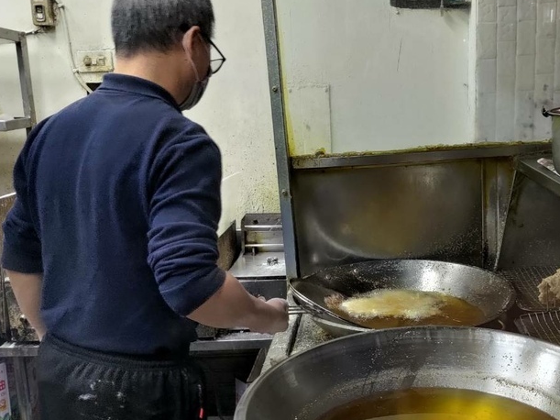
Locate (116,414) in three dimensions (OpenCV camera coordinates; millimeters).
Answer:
(-369, 469, 1471)

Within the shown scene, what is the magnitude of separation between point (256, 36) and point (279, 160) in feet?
3.53

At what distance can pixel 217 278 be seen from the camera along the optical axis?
1.30 metres

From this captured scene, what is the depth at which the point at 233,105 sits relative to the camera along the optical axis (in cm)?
288

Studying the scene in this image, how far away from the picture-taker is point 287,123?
1.93 m

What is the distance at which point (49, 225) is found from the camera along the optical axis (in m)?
1.47

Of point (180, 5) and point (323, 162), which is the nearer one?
point (180, 5)

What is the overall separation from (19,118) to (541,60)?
210 cm

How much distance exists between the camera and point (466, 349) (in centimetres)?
113

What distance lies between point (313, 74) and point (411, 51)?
33 cm

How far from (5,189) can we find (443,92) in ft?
6.86

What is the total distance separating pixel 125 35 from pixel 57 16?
1.63 meters

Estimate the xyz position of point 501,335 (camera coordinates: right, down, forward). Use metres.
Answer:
(0.40, 0.23, 1.11)

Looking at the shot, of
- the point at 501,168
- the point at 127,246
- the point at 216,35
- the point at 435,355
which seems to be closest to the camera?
the point at 435,355

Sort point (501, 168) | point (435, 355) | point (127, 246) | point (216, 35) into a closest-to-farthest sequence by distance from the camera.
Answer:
point (435, 355) → point (127, 246) → point (501, 168) → point (216, 35)

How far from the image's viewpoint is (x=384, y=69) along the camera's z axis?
2002mm

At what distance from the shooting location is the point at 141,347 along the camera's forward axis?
57.0 inches

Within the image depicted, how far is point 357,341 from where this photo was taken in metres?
1.15

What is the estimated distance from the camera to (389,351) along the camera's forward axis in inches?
45.2

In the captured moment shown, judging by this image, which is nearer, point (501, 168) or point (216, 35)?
point (501, 168)

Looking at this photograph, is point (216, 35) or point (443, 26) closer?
point (443, 26)

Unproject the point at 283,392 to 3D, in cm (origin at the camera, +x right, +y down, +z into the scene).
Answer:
(1, 30, 103)

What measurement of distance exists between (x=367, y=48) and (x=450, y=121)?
1.15 feet
